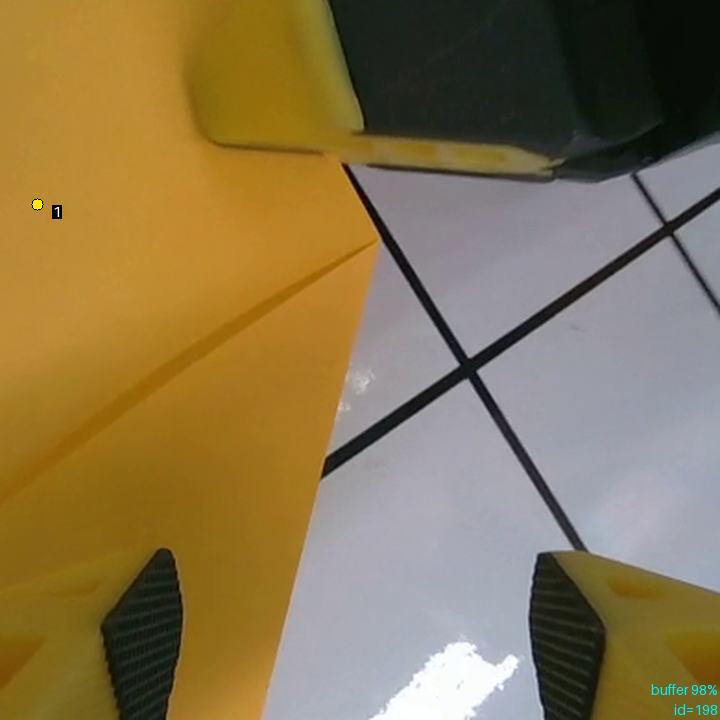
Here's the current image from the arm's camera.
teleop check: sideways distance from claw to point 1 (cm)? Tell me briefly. Seen from the wrist camera, point 1 is offset from the fingertips by 5.6 cm left.
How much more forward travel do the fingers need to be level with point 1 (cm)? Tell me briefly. The axial distance from the jaws to point 1 is 5.4 cm.
